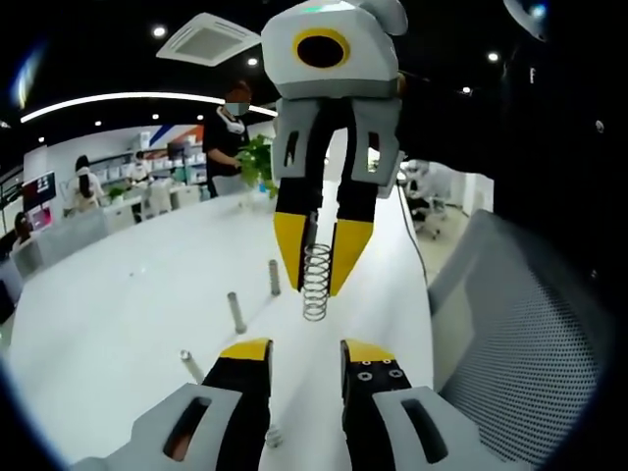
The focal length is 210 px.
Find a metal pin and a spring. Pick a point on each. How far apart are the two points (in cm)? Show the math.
Metal pin: pixel (240, 328), depth ≈ 23.7 cm
Spring: pixel (317, 270), depth ≈ 12.6 cm
Gap across the image ≈ 13.0 cm
Depth gap = 23.7 − 12.6 = 11.1 cm
Straight-line distance = √(gap across the image² + depth gap²) = √(13.0² + 11.1²) = 17.1 cm
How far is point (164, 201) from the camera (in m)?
2.243
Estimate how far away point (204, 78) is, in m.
2.445
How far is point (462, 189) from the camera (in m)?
3.638
